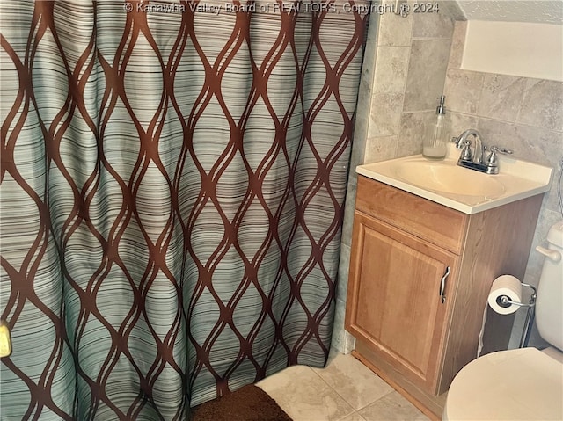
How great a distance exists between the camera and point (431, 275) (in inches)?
64.6

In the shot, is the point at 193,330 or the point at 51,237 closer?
the point at 51,237

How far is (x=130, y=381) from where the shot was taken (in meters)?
1.66

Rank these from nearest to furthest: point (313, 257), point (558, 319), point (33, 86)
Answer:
point (33, 86) < point (558, 319) < point (313, 257)

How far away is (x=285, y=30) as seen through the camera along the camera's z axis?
1.54 metres

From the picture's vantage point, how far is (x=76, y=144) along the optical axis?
1354 mm

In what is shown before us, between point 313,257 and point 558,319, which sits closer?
point 558,319

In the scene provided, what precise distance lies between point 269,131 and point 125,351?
0.84 m

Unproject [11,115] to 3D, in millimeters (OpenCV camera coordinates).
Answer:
(-639, -225, 1204)

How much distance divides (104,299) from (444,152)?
4.35 ft

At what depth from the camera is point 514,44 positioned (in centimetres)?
173

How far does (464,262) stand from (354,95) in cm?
66

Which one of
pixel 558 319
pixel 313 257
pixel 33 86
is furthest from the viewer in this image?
pixel 313 257

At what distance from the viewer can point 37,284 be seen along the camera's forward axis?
1.33m

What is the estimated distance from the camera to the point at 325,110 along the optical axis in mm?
1732

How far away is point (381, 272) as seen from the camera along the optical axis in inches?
71.8

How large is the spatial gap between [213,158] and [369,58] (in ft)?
2.11

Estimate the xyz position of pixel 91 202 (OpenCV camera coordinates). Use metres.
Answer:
(-0.52, -0.02, 1.41)

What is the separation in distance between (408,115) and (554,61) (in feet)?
1.62

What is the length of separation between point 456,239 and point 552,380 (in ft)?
1.50

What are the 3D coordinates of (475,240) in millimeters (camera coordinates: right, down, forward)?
(592, 91, 1550)

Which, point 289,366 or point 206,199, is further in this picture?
point 289,366

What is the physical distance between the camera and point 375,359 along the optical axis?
80.6 inches
